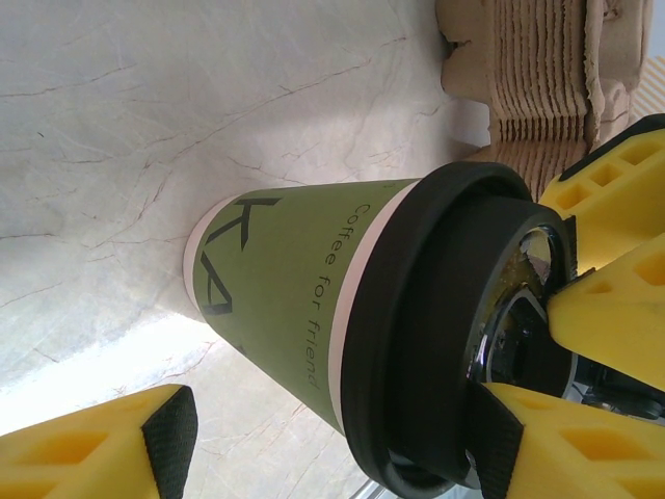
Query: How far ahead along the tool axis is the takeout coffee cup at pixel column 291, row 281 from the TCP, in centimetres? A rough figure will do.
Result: Roughly 2 cm
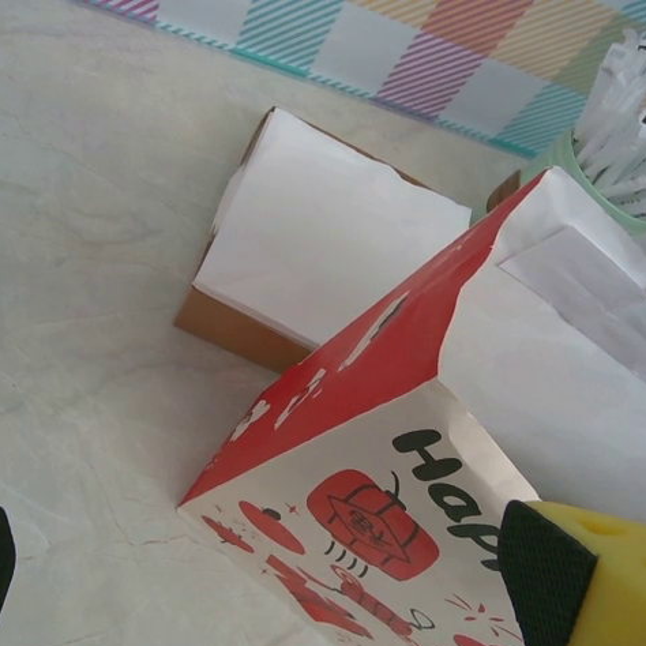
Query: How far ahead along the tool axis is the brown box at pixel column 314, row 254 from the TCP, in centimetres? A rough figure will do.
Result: Roughly 32 cm
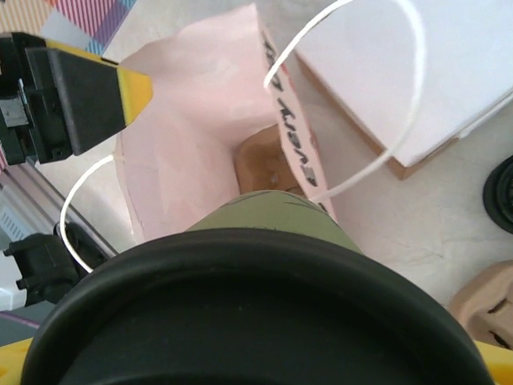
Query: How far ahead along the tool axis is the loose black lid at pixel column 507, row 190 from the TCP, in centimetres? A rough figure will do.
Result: Roughly 25 cm
